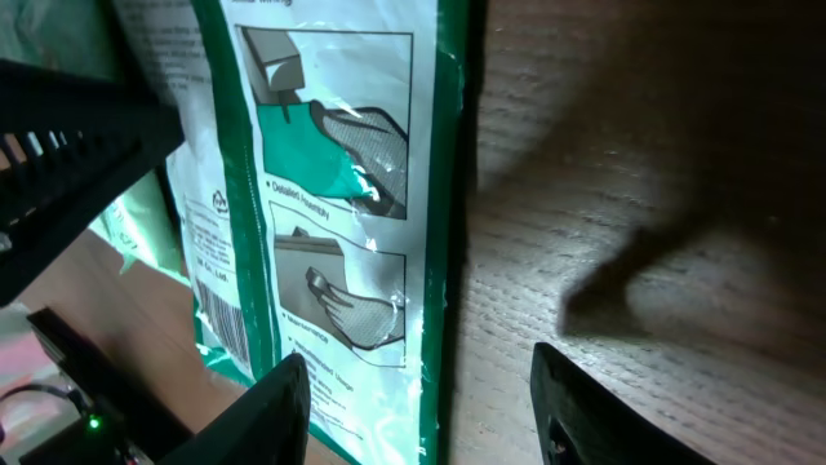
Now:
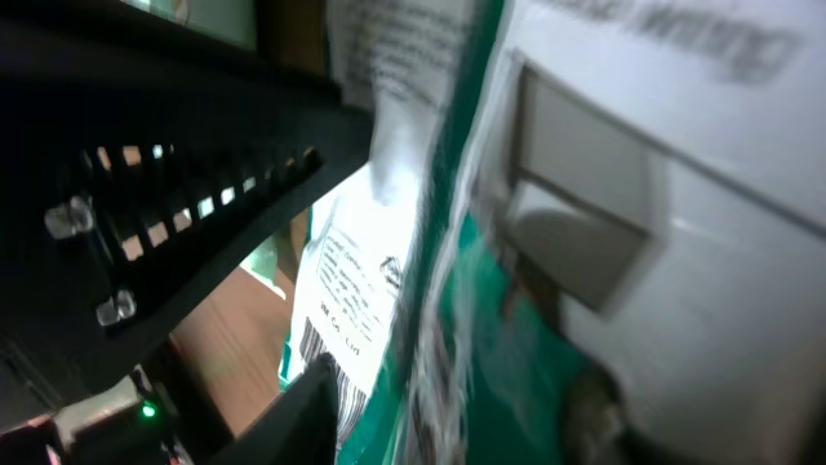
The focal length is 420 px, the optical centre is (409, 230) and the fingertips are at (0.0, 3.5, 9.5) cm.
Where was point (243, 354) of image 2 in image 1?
[174, 346]
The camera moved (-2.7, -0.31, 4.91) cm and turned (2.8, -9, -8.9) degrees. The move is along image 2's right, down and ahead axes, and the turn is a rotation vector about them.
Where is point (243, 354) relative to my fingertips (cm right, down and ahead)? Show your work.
Match in image 1: (174, 346)
Lens distortion: small
With the camera's turn undone = (174, 346) rotated by (-2.8, 9, 8.9) degrees = (237, 328)
Parallax in y = 328 - 354 = -26 px
Pixels from centre = 328 - 230 = 98 px
Depth = (focal length * move down - pixels from centre * move ahead) / parallax = (420 * (-0.31) - 98 * 4.91) / (-26) = (-130.2 - 481.18) / (-26) = -611.38 / (-26) = 23.5 cm
Right of the camera = (x - centre x) * depth / focal length = (243 - 409) * 23.5 / 420 = -9.3 cm
Down from the camera = (y - centre y) * depth / focal length = (354 - 230) * 23.5 / 420 = 6.9 cm
Offset = (right, down, depth) - fingertips = (-9.3, 6.9, 23.5) - (0.0, 3.5, 9.5) = (-9.3, 3.4, 14.0) cm
If I closed now, would that point be between the fingertips? no
